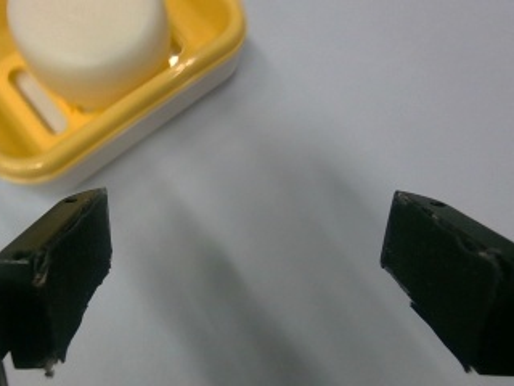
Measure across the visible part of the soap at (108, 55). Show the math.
Real span: about 5.8 cm
Edges: (21, 55), (167, 55)
Span in the image = 167 - 21 = 146 px
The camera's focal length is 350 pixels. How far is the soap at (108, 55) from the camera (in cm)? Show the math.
Depth = focal length * real span / span in the image = 350 * 5.8 / 146 = 13.9 cm
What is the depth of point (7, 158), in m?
0.13
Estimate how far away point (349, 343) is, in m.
0.16
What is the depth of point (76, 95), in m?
0.15
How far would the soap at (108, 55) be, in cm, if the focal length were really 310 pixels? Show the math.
Depth = focal length * real span / span in the image = 310 * 5.8 / 146 = 12.3 cm
